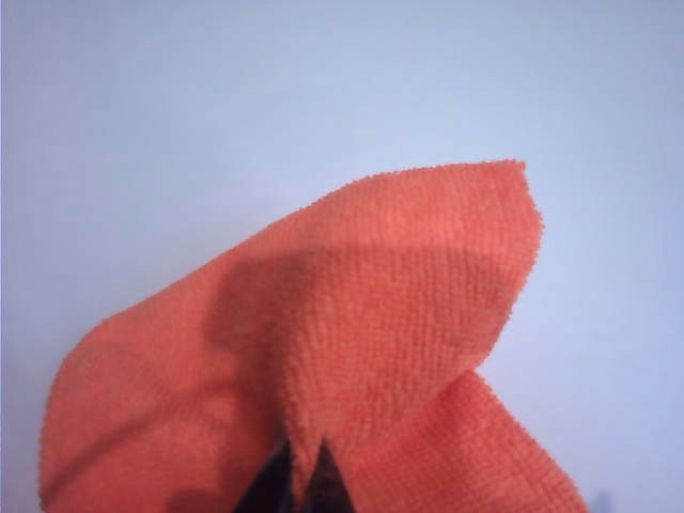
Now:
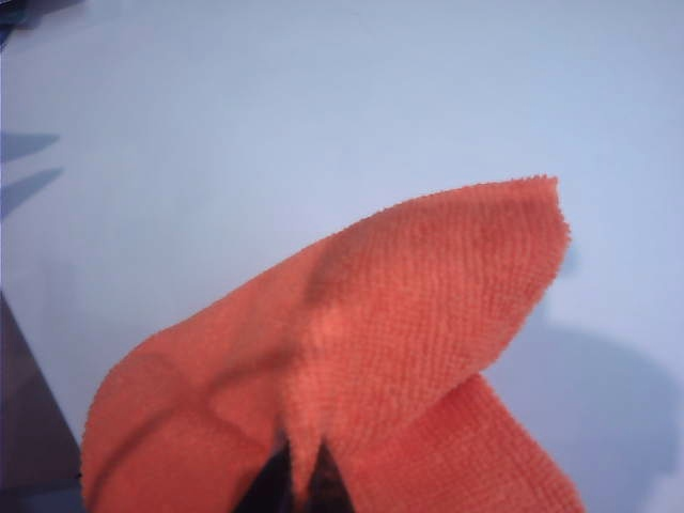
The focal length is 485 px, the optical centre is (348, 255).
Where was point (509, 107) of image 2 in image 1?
[385, 46]
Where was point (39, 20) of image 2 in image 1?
out of view
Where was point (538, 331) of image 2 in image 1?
hidden
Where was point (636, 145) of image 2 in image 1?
[511, 89]
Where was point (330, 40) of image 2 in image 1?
out of view
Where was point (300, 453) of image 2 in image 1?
moved
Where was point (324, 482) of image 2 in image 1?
on the gripper
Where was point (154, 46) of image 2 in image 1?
out of view
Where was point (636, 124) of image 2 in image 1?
[511, 68]
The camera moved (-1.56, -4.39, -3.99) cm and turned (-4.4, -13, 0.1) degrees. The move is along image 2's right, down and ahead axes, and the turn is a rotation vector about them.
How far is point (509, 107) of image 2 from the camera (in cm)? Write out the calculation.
Match in image 1: (385, 46)
Lens distortion: small
Without the rotation = (385, 46) rotated by (4.4, 13, -0.1) degrees = (503, -11)
Parallax in y = -11 − 107 = -118 px
Pixels from centre = -11 − 255 = -266 px
Depth = (focal length × move down − pixels from centre × move ahead) / parallax = (485 × (-4.39) − (-266) × (-3.99)) / (-118) = (-2129.15 − 1061.34) / (-118) = -3190.49 / (-118) = 27.0 cm
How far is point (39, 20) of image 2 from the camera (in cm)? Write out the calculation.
Match in image 1: out of view, so can't triangulate
Depth by eye ≈ 38.0 cm
